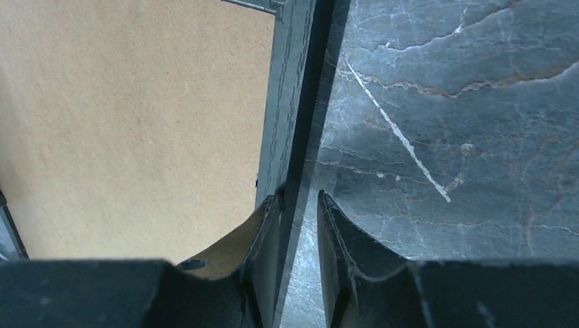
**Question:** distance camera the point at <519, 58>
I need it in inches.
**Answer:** It's about 3.8 in away.

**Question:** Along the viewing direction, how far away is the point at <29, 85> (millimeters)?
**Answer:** About 245 mm from the camera.

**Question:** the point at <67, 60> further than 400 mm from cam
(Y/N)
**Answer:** N

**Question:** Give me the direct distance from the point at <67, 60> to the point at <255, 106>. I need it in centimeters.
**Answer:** My estimate is 14.0 cm.

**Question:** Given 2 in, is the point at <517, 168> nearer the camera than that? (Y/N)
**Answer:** N

